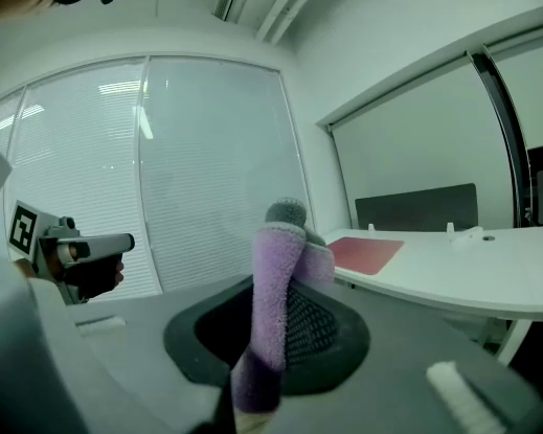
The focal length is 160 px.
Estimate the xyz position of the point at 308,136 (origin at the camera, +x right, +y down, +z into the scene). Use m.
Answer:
(0.337, -0.733, 1.313)

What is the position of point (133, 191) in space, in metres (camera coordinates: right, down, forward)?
(-0.790, -0.124, 0.732)

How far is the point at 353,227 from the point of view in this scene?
4.929ft

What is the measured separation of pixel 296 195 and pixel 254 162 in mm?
416

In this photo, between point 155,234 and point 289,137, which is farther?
point 289,137

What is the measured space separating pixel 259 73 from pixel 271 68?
0.169 metres

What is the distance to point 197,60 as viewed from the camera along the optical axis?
857 mm

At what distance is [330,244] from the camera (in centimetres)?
108.7

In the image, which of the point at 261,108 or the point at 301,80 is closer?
the point at 261,108

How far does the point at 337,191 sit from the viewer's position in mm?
1433

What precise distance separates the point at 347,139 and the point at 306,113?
48.7cm

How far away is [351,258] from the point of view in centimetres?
80.3

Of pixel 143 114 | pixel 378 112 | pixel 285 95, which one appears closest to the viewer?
pixel 143 114

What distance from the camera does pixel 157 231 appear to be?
81.4 cm

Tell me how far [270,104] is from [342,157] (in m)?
0.877

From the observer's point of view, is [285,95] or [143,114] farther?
[285,95]

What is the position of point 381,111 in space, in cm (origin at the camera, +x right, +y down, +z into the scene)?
(91.8, -85.5, 98.1)

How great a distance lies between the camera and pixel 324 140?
4.558 feet

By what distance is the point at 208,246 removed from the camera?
0.946 m

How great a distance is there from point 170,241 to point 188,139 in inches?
25.45

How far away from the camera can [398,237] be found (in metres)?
0.863

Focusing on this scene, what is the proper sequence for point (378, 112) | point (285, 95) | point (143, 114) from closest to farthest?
point (143, 114), point (378, 112), point (285, 95)

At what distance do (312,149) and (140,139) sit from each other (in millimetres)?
1332
